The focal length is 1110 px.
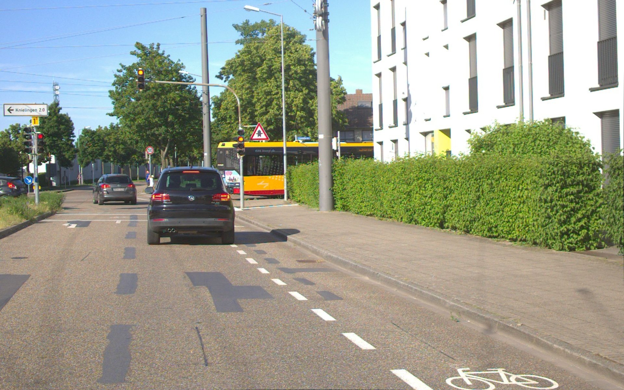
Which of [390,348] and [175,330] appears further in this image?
[175,330]

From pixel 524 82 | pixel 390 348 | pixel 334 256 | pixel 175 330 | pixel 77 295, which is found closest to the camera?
pixel 390 348

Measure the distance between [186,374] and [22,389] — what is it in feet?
3.92

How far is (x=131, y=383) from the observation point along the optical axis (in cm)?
798

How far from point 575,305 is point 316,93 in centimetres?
6744

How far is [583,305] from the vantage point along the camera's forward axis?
36.9 ft

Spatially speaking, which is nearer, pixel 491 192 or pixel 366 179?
pixel 491 192

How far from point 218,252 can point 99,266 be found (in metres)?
3.53

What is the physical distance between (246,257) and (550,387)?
39.5 ft

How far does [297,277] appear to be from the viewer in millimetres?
16063

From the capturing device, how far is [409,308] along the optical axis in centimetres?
1226

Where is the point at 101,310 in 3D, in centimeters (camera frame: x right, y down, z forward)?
(-227, 129, 1211)

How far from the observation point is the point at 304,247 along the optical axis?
22062 millimetres

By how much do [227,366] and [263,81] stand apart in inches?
2720

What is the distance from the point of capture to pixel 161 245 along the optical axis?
74.3 feet

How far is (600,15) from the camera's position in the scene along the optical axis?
25.0 m

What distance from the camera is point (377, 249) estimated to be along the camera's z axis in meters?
19.5

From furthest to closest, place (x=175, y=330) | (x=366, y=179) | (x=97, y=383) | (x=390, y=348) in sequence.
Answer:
(x=366, y=179) > (x=175, y=330) > (x=390, y=348) > (x=97, y=383)

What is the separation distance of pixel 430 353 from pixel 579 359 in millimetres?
1256

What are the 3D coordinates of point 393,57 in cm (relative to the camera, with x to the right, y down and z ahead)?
(339, -542, 4552)

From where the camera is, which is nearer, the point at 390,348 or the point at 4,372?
the point at 4,372

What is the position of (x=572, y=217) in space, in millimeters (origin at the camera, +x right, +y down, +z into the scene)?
(4064, 414, 17258)

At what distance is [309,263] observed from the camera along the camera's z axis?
735 inches
